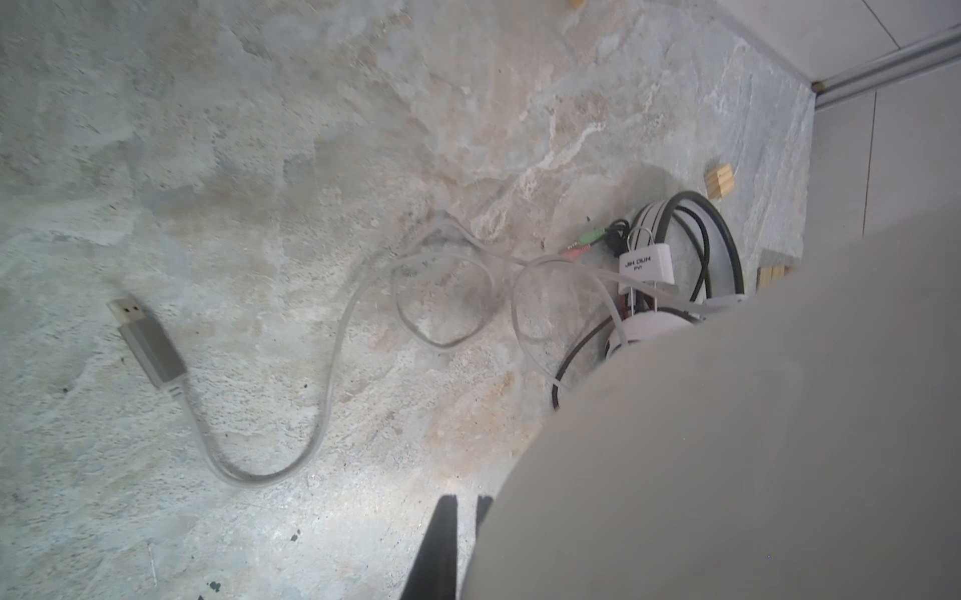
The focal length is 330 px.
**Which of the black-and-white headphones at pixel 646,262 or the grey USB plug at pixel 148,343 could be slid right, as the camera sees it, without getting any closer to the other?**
the black-and-white headphones

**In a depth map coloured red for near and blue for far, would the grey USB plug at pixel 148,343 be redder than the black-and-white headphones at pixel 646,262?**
yes

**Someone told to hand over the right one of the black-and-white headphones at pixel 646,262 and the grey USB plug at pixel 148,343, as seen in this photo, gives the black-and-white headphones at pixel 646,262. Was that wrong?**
no

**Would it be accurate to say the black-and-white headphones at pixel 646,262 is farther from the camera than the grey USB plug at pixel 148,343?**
yes

